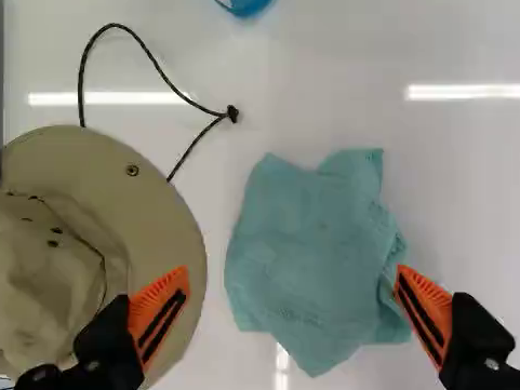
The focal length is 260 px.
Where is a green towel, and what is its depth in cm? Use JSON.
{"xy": [311, 259], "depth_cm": 23.7}
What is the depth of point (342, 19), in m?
0.262
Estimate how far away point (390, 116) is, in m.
0.262
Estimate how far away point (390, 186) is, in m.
0.265
